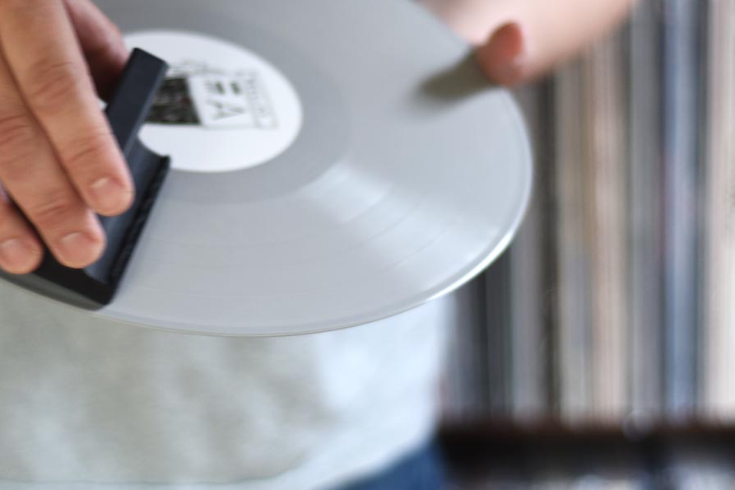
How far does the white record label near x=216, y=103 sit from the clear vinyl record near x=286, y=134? Straight line: 3.6 centimeters.
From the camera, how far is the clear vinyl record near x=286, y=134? About 66.3 centimeters from the camera.
